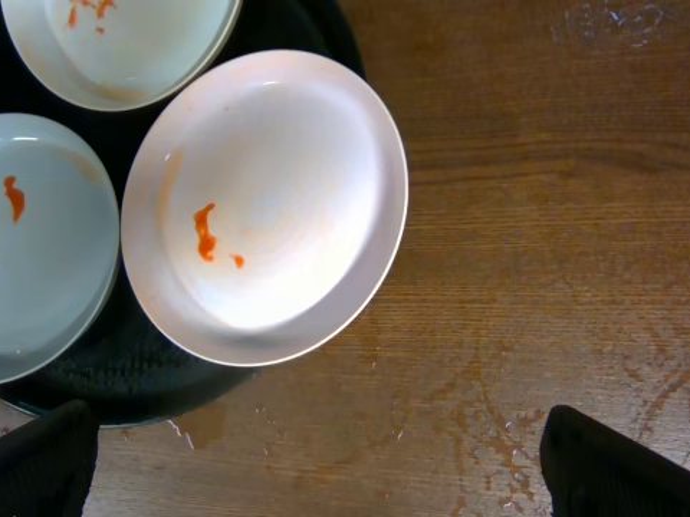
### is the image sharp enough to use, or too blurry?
Reasonably sharp, slightly soft

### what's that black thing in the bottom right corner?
It looks like one of the gripper's fingers.

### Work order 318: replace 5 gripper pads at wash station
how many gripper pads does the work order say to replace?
The work order says to replace 5 gripper pads.

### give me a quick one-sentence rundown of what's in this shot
Three light-colored dishes with orange smears sit at the left on a dark round surface, on a wet brown wooden table, with dark gripper tips at the bottom corners.

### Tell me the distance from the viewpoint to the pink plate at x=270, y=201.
29.1 centimetres.

